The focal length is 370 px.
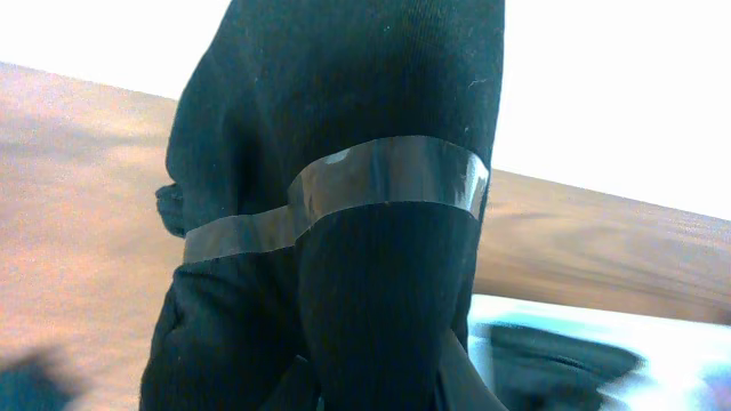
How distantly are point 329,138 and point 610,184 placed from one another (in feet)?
1.989

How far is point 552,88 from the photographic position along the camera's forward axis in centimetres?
40.3

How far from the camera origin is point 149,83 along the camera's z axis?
41.6cm

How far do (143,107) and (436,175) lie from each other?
0.445m

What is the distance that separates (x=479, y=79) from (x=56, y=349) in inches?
14.88

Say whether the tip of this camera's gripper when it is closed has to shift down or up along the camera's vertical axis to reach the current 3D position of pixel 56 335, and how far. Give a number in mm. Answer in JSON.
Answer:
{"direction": "down", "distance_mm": 72}

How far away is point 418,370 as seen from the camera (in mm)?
66

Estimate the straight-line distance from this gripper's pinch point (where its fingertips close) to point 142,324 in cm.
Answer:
30.9

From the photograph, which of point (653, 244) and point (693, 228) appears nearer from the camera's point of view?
point (653, 244)

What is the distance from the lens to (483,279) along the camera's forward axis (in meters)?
0.443

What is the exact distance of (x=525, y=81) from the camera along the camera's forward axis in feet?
1.296

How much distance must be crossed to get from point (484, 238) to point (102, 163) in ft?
1.442

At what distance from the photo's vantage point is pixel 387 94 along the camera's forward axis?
0.087 metres

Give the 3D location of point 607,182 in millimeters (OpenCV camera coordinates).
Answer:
(361, -36, 556)

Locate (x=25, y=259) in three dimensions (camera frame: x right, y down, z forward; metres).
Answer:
(-0.299, 0.047, 0.320)

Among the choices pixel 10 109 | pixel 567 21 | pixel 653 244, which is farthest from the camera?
pixel 653 244

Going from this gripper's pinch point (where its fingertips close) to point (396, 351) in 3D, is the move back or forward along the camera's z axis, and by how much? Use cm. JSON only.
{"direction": "back", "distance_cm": 2.4}

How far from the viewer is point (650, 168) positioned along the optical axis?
526 millimetres

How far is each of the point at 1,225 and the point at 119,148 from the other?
0.386ft

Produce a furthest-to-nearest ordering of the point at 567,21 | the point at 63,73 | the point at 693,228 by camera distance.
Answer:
1. the point at 693,228
2. the point at 63,73
3. the point at 567,21

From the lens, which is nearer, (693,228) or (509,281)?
(509,281)

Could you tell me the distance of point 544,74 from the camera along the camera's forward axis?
1.267 ft

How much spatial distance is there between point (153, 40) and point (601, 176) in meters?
0.598

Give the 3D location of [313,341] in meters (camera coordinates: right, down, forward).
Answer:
(-0.011, 0.028, 0.077)

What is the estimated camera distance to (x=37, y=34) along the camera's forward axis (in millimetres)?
367

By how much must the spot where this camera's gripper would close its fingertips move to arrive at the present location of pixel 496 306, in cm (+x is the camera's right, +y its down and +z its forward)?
(14.7, 8.1, 32.7)

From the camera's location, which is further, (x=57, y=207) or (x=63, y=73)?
(x=63, y=73)
